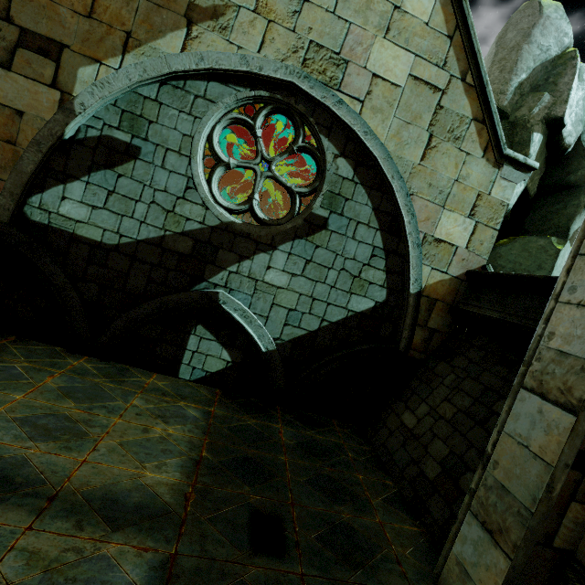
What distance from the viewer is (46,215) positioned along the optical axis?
5906 mm

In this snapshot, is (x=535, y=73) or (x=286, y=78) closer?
(x=286, y=78)

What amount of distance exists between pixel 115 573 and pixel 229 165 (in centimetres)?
638

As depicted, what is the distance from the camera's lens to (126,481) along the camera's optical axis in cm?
365

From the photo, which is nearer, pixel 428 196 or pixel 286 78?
pixel 286 78

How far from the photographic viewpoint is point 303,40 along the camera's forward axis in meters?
6.00

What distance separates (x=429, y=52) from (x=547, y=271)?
9226 millimetres

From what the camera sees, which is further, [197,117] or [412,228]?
[412,228]

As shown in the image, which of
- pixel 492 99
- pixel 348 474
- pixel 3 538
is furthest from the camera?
pixel 492 99

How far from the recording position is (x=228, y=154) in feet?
38.3

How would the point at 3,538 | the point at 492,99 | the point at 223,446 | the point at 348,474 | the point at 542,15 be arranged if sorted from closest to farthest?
the point at 3,538
the point at 223,446
the point at 348,474
the point at 492,99
the point at 542,15

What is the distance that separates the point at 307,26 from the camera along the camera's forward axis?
5.96 m

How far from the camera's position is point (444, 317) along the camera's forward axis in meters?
7.21

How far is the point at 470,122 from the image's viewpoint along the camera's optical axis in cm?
664

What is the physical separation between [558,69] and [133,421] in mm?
17651

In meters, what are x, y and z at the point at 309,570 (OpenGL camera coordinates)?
(0.19, -3.17, -3.33)

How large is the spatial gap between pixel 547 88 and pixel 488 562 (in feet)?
50.4

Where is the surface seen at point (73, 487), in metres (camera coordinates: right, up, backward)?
(-2.51, -2.23, -3.35)

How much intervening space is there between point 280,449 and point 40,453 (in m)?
3.45

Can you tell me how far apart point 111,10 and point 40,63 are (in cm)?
166

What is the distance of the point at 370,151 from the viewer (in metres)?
6.42

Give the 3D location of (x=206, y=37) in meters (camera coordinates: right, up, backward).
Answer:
(-1.70, 5.04, -5.77)

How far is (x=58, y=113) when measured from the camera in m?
5.62
